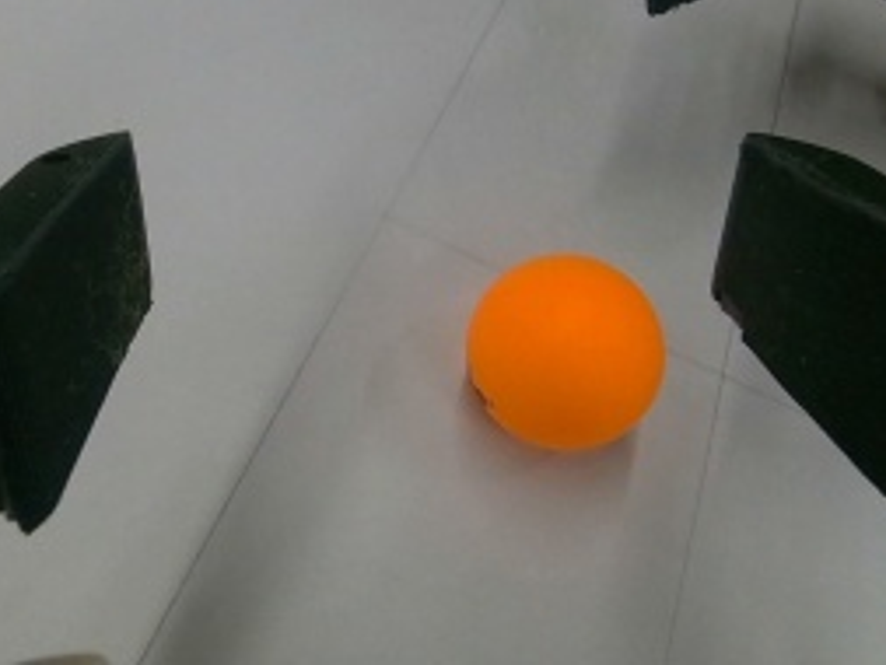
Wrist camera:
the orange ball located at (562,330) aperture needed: 0.038 m
